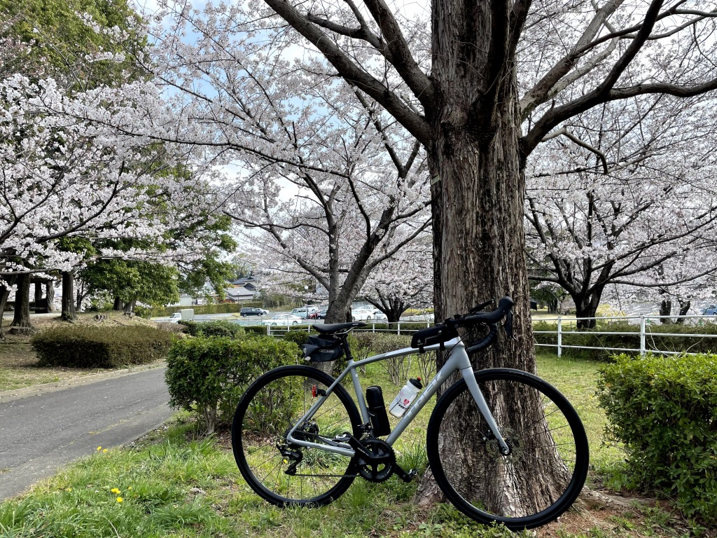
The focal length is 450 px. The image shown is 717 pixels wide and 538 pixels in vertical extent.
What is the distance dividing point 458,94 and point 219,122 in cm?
410

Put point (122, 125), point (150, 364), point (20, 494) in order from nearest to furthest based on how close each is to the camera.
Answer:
1. point (20, 494)
2. point (122, 125)
3. point (150, 364)

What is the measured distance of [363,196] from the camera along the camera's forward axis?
28.1 ft

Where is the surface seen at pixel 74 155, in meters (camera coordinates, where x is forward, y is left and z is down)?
(8.37, 5.32, -2.12)

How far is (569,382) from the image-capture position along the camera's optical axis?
7.65 m

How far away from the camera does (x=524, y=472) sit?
93.5 inches

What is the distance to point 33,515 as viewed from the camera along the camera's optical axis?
2.21 meters

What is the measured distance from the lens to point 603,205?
11688 mm

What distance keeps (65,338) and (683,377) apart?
12781mm

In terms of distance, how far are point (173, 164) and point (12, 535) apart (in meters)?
6.27

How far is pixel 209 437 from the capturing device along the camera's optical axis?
4.16 m

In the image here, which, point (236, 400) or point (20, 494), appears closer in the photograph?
point (20, 494)

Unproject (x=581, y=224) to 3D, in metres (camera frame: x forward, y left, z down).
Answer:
(11.91, -5.95, -1.19)

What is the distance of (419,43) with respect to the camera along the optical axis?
6184 millimetres

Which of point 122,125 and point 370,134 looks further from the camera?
point 370,134

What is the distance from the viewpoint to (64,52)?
7102 millimetres

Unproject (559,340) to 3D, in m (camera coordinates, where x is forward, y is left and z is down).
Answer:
(10.91, -4.92, 1.75)

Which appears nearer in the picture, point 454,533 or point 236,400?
point 454,533

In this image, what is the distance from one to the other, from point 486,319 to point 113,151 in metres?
7.44

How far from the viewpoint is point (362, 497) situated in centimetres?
253

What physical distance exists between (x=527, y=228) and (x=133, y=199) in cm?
1102

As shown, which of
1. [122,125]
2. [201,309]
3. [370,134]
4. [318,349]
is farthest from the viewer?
[201,309]

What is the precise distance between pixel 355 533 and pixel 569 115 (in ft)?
8.84
